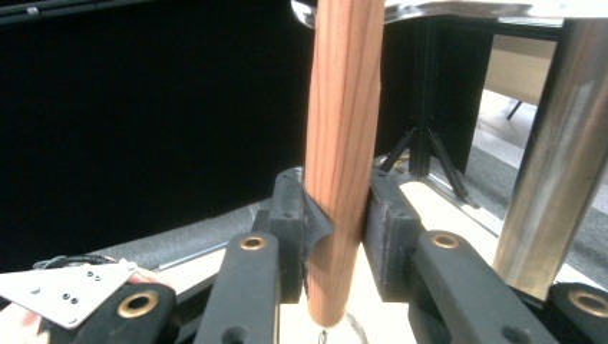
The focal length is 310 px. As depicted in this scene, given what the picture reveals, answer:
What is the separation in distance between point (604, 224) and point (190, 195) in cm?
173.3

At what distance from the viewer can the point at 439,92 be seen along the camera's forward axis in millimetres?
1375

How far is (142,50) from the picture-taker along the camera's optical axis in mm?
906

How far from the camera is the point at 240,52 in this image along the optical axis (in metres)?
1.013

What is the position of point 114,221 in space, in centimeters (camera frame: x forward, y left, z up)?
(113.8, 69.6, -18.3)

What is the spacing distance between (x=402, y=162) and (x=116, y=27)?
4.864 ft

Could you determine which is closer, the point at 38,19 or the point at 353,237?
the point at 353,237

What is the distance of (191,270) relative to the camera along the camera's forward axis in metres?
0.521

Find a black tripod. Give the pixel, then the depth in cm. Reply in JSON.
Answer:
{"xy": [423, 151], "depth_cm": 152.6}

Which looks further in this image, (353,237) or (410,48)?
(410,48)

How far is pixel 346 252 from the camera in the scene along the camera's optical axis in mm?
94

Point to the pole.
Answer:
(551, 156)

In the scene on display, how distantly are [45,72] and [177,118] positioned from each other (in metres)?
0.357

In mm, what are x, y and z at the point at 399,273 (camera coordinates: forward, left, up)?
(80, -25, -26)

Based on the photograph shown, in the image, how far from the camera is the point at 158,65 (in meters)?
0.940

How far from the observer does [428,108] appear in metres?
1.383

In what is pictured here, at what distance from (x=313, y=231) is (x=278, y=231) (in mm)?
14

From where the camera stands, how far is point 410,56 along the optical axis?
4.339 feet

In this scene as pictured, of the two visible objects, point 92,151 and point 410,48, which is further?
point 410,48
